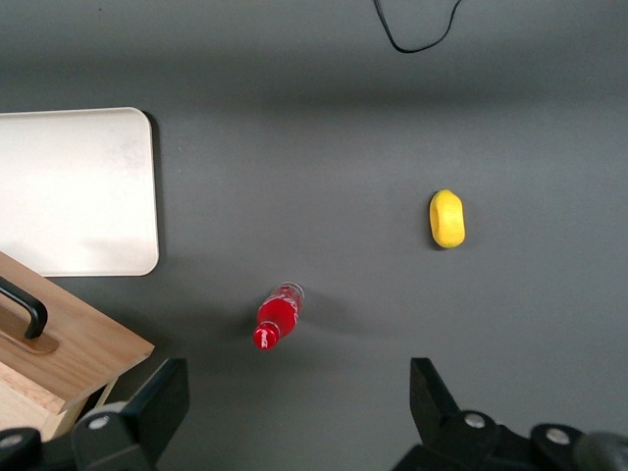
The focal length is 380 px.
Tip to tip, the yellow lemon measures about 9 cm.
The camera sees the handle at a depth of 35 cm.
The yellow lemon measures 5 cm across.
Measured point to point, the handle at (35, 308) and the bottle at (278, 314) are 25 cm apart.
